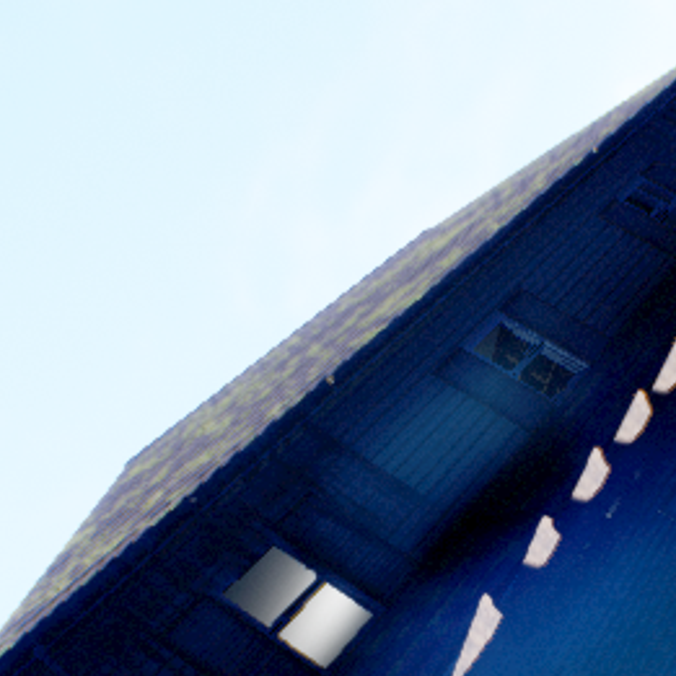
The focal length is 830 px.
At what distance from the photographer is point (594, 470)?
6.11 meters

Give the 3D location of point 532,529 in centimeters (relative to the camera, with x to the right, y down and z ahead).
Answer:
(199, 196, 821)

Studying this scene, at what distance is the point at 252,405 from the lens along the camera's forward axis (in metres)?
12.9

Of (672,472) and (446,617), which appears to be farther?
(672,472)

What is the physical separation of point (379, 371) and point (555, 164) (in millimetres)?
7976

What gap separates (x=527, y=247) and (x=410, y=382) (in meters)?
3.70

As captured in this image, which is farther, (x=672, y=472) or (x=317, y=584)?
(x=672, y=472)

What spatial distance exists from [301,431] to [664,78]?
44.8 ft

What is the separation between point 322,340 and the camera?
14.8 metres

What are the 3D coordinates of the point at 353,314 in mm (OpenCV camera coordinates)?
(332, -334, 15427)

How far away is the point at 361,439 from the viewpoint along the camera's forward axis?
10.5m

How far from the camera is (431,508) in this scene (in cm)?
973

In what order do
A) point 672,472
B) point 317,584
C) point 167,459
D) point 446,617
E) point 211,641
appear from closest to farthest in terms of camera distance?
1. point 446,617
2. point 211,641
3. point 317,584
4. point 672,472
5. point 167,459

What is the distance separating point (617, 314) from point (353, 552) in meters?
5.98

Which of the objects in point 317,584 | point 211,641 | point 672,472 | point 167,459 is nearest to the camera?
point 211,641

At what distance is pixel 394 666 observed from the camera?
7440mm

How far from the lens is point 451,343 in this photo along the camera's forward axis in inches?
466

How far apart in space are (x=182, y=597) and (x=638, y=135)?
12.4 meters

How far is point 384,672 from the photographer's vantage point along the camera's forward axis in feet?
24.5

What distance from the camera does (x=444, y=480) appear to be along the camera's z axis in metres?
10.1

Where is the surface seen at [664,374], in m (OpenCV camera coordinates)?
(2.92, 0.30, 7.19)

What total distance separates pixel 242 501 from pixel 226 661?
6.62ft
